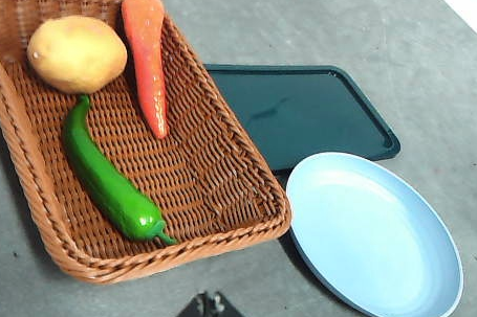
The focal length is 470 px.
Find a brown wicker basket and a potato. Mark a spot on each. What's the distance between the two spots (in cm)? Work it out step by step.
Brown wicker basket: pixel (215, 189), depth ≈ 41.7 cm
Potato: pixel (78, 53), depth ≈ 39.5 cm
Gap across the image ≈ 15.9 cm
Depth gap = 41.7 - 39.5 = 2.2 cm
Distance = √(gap across the image² + depth gap²) = √(15.9² + 2.2²) = 16.1 cm
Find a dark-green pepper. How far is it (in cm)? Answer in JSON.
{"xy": [133, 213], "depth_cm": 34.7}
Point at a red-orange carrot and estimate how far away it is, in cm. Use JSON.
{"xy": [143, 9], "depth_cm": 44.2}
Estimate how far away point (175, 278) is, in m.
0.38
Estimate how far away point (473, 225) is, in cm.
57.7
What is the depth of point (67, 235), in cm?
29.6
